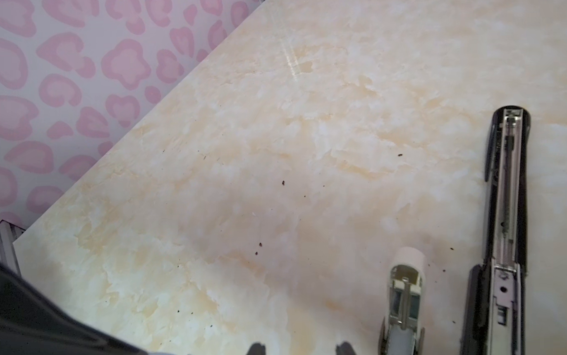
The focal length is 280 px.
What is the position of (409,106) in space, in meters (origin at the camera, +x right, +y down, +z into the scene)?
(0.147, -0.076, 0.319)

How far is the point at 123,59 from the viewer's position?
59.5 centimetres

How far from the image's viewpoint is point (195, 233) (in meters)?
0.335

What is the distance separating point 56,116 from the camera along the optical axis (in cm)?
55.0

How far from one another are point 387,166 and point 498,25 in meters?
0.234

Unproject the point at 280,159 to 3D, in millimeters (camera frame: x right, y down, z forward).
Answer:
(-2, -20, 351)

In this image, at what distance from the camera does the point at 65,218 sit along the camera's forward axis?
46.3cm

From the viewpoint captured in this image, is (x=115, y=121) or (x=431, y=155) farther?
(x=115, y=121)

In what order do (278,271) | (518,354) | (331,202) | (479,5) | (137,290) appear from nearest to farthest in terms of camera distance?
(518,354) < (278,271) < (331,202) < (137,290) < (479,5)

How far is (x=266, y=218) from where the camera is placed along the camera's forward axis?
307 mm

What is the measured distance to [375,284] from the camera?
222 mm

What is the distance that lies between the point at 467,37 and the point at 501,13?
0.177 feet

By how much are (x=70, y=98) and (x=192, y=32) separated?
0.280 metres

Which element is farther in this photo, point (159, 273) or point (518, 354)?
point (159, 273)

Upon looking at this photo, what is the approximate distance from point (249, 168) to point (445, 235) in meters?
0.235

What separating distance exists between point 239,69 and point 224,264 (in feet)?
1.169

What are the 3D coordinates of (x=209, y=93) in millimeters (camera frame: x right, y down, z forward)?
(-129, -138, 517)

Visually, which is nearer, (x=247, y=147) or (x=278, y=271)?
(x=278, y=271)

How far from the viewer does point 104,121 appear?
603mm

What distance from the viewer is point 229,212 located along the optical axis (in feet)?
1.089

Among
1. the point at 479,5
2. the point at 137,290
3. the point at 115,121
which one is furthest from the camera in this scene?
the point at 115,121

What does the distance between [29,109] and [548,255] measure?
736 mm

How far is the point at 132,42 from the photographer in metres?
0.597
